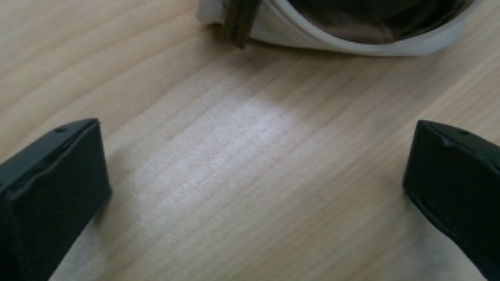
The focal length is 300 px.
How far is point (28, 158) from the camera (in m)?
0.062
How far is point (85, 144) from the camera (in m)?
0.074
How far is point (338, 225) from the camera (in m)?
0.092
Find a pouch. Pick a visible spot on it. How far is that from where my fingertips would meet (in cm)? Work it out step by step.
Where the fingertips would meet: pixel (263, 139), depth ≈ 11.2 cm
Pouch: pixel (379, 11), depth ≈ 10.7 cm
Ahead = object depth − fingertip depth = 10.7 − 11.2 = -0.5 cm
Right of the fingertips ≈ 4.1 cm
Down from the fingertips ≈ -4.5 cm
Total distance = √(ahead² + right² + down²) = √((-0.5)² + 4.1² + (-4.5)²) = 6.1 cm
